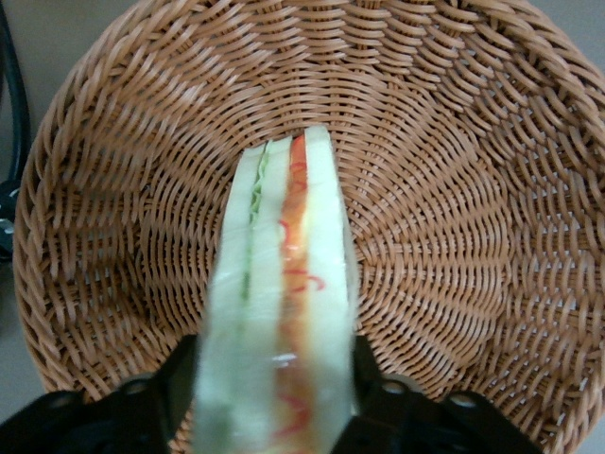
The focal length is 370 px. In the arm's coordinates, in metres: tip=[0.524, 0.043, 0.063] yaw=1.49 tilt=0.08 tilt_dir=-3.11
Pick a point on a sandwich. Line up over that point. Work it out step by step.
Sandwich: at (284, 283)
Spot straight below the gripper: (277, 349)
Offset right in the picture: about 0.004 m
Offset up in the picture: about 0.034 m
Picture right, in the arm's axes = (cos(yaw), sin(yaw)) = (cos(1.49), sin(1.49)) = (0.081, 0.997)
Picture up, in the arm's axes = (-sin(yaw), cos(yaw)) = (-0.997, 0.081)
Move = offset right * picture right + offset up * picture up = 0.004 * (0.081, 0.997) + 0.034 * (-0.997, 0.081) = (-0.034, 0.007) m
Goal = tip + move = (0.524, 0.043) + (-0.034, 0.007) = (0.490, 0.050) m
Distance to move = sqrt((-0.034)^2 + 0.007^2) = 0.035 m
Lined up before the move (within 0.02 m)? 0.035 >= 0.02, so no
